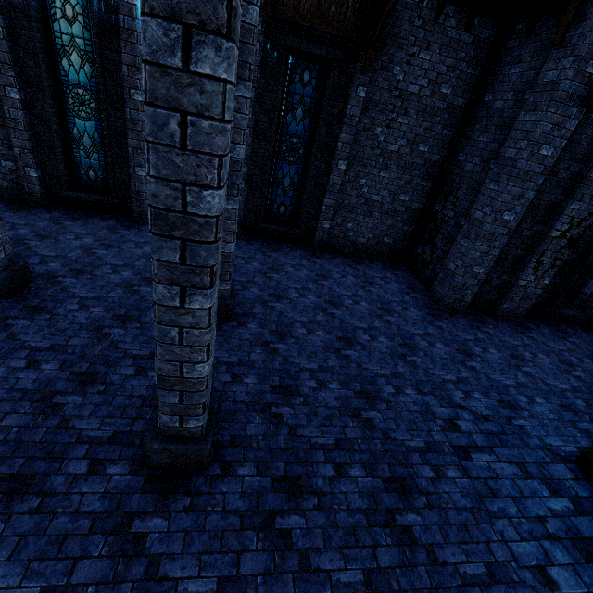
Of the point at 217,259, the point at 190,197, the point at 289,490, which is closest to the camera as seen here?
the point at 190,197

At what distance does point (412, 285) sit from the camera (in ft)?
32.3

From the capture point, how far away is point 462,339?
7594 millimetres

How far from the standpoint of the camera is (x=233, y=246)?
5.50 metres

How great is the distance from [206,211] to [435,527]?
447 cm

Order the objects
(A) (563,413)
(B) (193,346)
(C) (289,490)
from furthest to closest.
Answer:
(A) (563,413)
(C) (289,490)
(B) (193,346)

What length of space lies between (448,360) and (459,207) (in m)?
4.88

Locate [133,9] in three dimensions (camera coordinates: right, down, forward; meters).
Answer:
(-3.87, -6.82, 7.05)

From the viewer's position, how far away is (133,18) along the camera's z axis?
7141mm

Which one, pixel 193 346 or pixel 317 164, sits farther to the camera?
pixel 317 164

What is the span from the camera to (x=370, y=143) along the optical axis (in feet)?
30.0

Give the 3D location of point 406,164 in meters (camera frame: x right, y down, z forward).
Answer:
(3.55, -4.27, 9.59)

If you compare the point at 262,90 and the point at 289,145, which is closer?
the point at 262,90

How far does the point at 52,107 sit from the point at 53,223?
10.1 feet

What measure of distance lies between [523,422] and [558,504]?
1457 millimetres

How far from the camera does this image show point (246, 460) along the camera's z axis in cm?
388

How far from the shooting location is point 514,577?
3.38 meters

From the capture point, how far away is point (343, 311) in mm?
7543

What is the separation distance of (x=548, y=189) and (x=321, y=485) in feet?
28.1

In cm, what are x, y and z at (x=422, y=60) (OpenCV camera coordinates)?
(349, -651, 818)

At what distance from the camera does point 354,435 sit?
454cm

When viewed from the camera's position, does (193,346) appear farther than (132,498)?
No

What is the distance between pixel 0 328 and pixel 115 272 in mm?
2398
